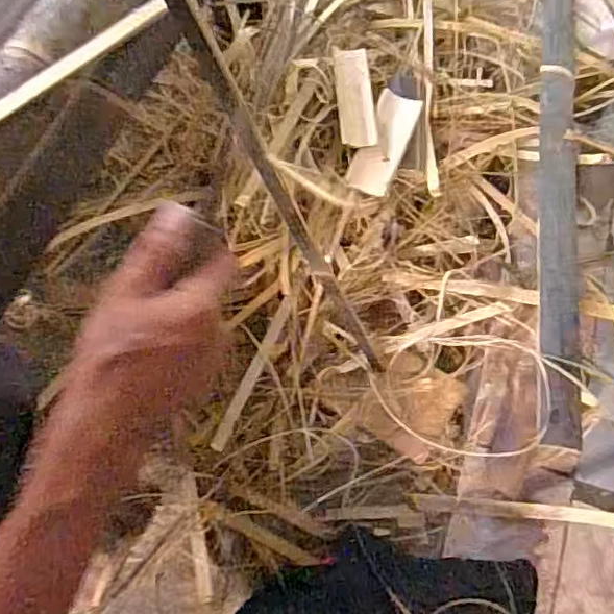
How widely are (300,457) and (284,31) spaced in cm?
55.5

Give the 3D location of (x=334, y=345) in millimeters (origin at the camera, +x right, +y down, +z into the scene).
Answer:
(34, 45, 755)

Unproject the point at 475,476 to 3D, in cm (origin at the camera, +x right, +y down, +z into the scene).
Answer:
(19.9, 19.6, 73.3)

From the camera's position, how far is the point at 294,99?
29.40 inches

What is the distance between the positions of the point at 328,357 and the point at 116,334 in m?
0.43

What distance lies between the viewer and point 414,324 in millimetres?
772

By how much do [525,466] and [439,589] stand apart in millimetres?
172

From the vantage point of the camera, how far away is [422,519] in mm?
742

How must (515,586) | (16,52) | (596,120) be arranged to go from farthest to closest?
1. (596,120)
2. (515,586)
3. (16,52)

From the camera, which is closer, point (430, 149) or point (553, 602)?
point (553, 602)

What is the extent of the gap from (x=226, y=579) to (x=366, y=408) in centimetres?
25.1

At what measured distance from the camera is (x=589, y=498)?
735 millimetres

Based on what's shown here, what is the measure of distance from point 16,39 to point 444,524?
680mm

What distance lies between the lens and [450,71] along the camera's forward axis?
0.84 meters

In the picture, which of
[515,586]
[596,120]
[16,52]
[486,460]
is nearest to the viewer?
[16,52]

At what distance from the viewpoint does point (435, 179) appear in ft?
2.57

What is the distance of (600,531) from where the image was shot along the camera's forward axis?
2.370ft

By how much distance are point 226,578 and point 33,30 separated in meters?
0.61

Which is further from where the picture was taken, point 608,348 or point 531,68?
point 531,68

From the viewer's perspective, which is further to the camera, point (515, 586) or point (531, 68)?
point (531, 68)

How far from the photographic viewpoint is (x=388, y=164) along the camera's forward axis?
757 millimetres

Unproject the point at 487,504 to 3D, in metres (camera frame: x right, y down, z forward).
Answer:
(0.209, 0.224, 0.724)

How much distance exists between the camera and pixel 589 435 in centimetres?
74.3
